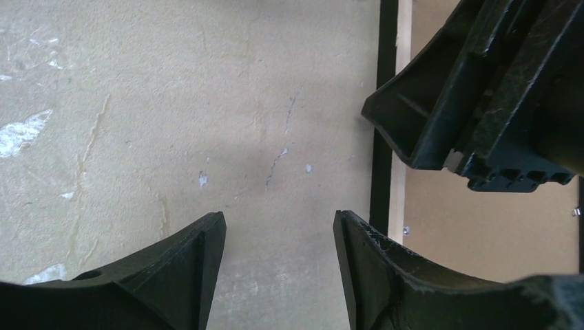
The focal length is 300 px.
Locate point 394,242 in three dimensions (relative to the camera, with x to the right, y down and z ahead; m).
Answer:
(0.033, 0.025, 0.101)

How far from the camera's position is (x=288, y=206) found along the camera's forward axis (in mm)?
197

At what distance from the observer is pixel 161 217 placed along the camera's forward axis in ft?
0.53

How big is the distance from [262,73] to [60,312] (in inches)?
6.62

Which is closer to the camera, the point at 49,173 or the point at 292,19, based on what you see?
the point at 49,173

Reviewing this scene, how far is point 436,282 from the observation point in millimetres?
64

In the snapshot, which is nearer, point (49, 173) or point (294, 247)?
point (49, 173)

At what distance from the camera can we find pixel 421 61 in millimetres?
149

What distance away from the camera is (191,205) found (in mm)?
169

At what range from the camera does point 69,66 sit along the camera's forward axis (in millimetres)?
145

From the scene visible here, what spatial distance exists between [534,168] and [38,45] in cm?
23.4

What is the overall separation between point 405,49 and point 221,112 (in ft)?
0.48

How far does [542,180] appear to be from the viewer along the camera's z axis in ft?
0.45

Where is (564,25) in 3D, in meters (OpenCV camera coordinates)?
(0.085, -0.045, 0.093)

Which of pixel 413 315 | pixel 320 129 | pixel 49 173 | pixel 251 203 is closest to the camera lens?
pixel 413 315

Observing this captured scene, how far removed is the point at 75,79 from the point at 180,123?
0.173ft

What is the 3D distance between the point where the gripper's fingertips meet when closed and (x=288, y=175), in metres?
0.05

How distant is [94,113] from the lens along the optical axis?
0.489ft

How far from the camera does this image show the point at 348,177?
22.0 cm

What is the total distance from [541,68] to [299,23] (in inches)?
5.94

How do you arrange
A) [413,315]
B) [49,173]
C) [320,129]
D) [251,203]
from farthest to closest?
[320,129] > [251,203] > [49,173] > [413,315]

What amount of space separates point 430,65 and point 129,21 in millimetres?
160

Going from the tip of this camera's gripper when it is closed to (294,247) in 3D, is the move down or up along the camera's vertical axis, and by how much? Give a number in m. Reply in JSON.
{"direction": "down", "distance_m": 0.028}

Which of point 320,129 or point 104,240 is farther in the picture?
point 320,129

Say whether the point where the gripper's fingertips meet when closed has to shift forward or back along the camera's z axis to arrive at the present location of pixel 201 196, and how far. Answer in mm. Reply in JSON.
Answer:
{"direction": "forward", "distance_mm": 23}

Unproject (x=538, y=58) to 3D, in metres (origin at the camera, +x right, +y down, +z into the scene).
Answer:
(0.082, -0.037, 0.098)

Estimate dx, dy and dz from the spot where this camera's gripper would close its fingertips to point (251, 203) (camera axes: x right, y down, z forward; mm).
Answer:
(-20, -2, 37)
